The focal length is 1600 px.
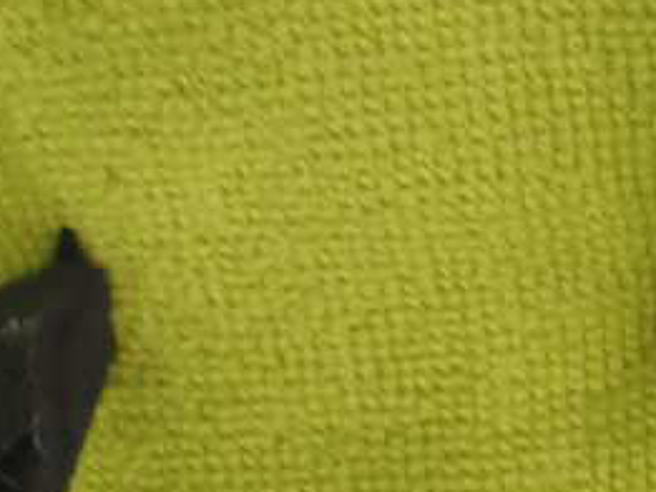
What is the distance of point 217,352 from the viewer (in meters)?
0.160

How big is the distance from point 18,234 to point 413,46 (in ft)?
0.142

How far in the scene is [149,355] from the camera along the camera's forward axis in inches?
6.31

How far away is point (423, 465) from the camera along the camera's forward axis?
161 mm

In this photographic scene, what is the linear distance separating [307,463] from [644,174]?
4.5 cm

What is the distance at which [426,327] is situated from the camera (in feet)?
0.516

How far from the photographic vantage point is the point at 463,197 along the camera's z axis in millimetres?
153

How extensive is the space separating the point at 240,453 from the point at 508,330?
3.0 cm

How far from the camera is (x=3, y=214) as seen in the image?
15.8 cm

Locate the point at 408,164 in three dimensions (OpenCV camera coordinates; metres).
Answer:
(0.008, -0.008, 0.152)

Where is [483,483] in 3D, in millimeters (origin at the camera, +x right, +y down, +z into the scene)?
(16, 24, 161)

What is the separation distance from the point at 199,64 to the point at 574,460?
2.15 inches

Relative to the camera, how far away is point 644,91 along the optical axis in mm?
149

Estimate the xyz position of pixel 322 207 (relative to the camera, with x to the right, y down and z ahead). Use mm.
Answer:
(0, -4, 154)

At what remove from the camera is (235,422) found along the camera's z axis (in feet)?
0.530

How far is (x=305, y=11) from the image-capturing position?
0.146 metres
